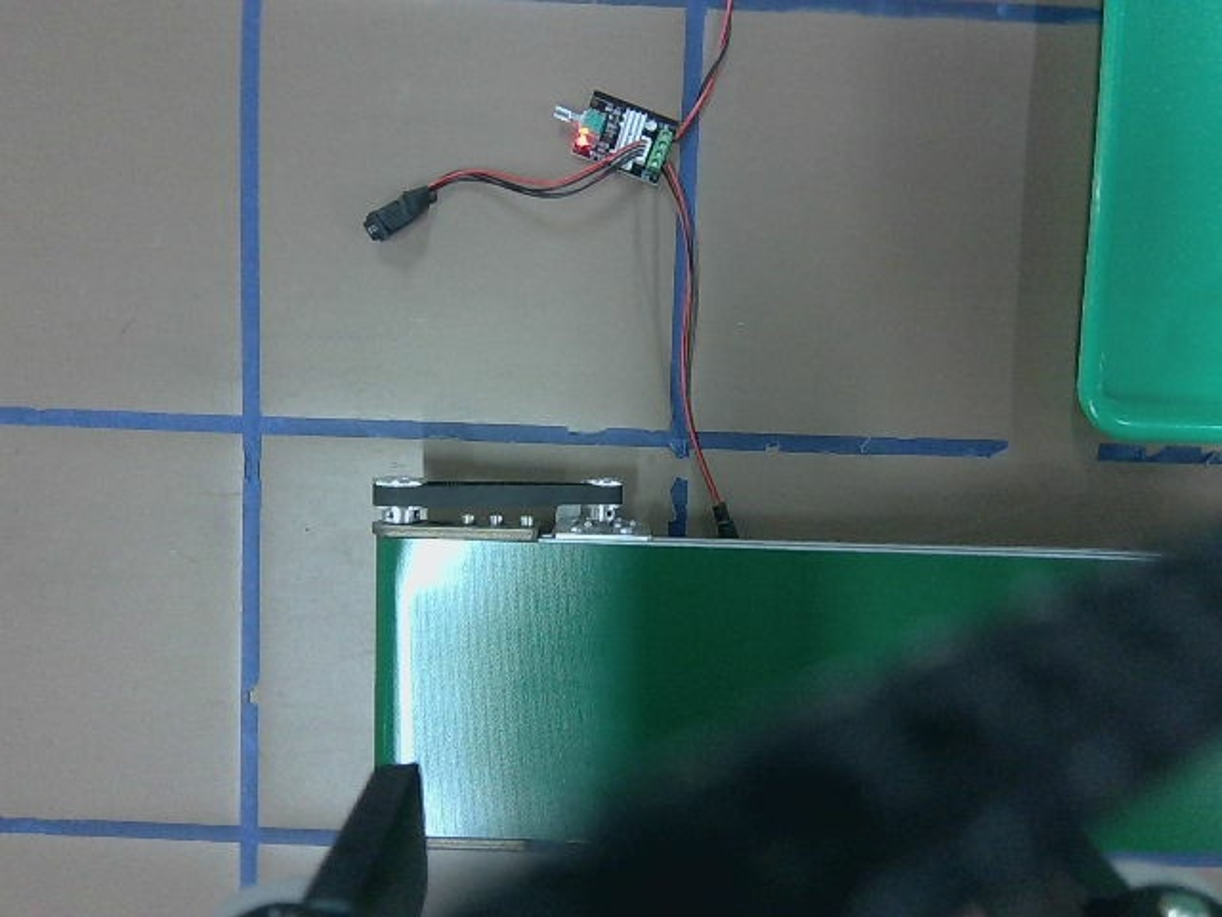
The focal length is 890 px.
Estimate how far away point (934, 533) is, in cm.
50.4
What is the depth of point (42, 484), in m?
0.499
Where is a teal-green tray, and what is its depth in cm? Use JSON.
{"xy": [1152, 306], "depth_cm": 49.2}
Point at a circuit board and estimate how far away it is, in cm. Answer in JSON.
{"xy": [608, 125], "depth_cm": 47.8}
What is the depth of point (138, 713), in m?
0.509
